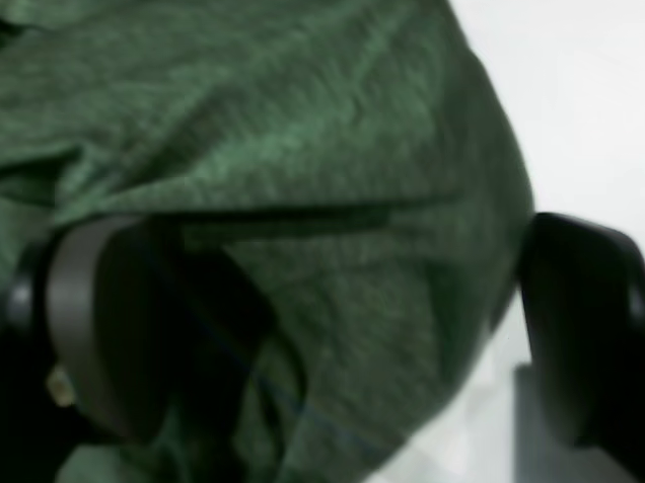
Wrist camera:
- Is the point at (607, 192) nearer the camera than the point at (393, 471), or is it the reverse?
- The point at (607, 192)
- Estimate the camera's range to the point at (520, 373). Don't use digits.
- Thirteen centimetres
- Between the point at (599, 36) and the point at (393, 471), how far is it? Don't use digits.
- Twelve centimetres
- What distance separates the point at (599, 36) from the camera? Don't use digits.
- Twelve centimetres
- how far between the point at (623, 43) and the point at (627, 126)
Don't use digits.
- Two centimetres
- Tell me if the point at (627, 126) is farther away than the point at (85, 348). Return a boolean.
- True
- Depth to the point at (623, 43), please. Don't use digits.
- Twelve centimetres
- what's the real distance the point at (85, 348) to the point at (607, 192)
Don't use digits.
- Eleven centimetres
